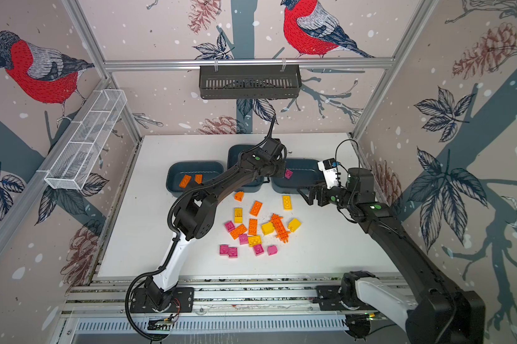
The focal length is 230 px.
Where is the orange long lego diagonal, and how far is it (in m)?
(241, 229), 0.897 m
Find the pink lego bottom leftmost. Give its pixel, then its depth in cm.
(224, 249), 84.3 cm
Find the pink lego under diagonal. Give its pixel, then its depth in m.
(243, 237), 0.872 m
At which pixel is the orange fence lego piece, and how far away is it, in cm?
(283, 233), 88.1 cm
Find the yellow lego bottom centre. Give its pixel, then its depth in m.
(254, 240), 0.871 m
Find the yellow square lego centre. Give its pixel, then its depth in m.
(267, 228), 0.884 m
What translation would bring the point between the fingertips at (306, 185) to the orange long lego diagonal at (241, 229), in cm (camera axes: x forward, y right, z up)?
8.0, -23.1, -18.2
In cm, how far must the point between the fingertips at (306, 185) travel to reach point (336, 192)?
13.0
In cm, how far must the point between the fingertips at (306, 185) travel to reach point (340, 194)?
14.5
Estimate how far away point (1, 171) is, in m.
0.564
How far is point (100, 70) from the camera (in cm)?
95.6
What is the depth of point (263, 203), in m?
0.977
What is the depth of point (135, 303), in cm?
73.8
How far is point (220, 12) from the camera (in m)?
0.855
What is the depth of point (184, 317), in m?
0.714
